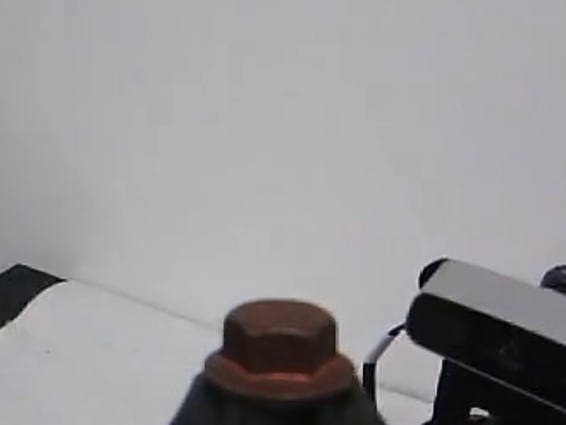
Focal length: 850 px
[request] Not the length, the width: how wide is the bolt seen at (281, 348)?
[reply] 1.5 cm
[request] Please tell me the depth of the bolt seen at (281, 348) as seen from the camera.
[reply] 10.7 cm
